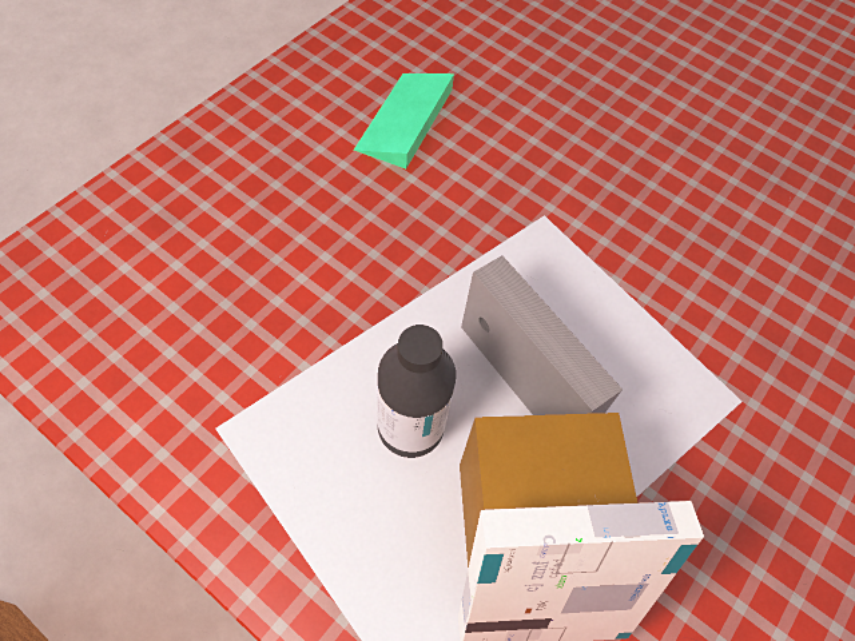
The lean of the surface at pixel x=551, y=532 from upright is 77°.
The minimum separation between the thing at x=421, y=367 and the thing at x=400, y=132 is 25.6cm.
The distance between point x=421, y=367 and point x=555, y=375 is 12.3cm.
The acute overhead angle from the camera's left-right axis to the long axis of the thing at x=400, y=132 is 67°.
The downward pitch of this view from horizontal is 60°.
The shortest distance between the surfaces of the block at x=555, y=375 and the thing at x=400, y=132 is 18.7cm.
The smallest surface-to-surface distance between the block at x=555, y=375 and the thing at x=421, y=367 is 6.4cm.
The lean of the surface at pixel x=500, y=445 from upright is 90°.
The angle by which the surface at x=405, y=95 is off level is 21°.
